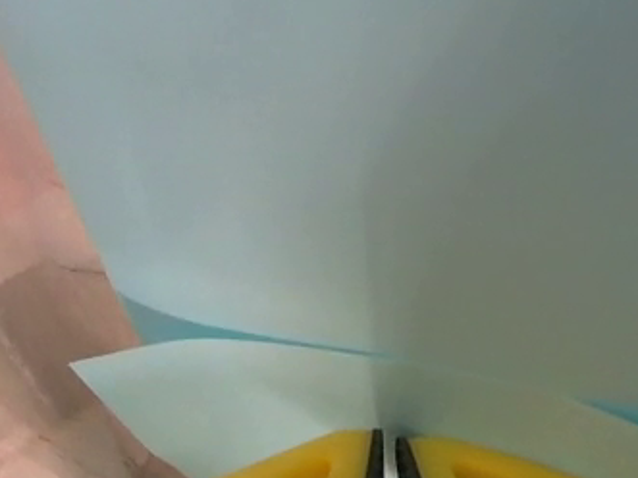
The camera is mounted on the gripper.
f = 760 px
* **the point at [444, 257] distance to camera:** 0.074 meters
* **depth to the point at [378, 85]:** 0.069 meters
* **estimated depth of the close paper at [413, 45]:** 0.064 meters
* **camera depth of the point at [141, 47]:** 0.092 meters
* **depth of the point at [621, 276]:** 0.061 meters
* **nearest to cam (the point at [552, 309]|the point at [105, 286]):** the point at [552, 309]
